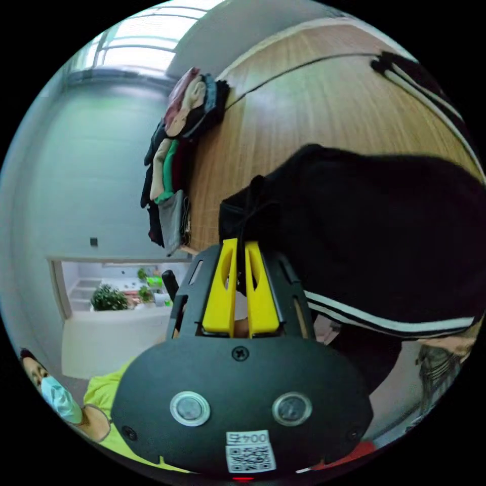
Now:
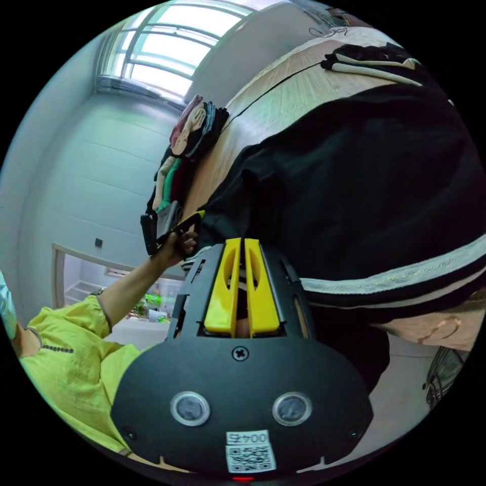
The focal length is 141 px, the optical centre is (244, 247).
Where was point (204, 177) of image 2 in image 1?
[216, 165]
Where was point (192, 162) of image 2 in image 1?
[191, 143]
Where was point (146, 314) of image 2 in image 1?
[151, 299]
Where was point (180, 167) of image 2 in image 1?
[179, 150]
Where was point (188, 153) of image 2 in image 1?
[186, 133]
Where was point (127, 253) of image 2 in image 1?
[126, 245]
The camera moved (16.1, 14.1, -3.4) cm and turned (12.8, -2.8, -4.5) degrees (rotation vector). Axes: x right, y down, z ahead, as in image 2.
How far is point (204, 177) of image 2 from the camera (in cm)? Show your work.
Same point in image 1: (216, 165)
Lens distortion: too large to triangulate
Estimated depth ≈ 77.6 cm
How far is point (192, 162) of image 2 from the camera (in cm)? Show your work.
Same point in image 1: (191, 143)
Lens distortion: too large to triangulate
Estimated depth ≈ 110.7 cm
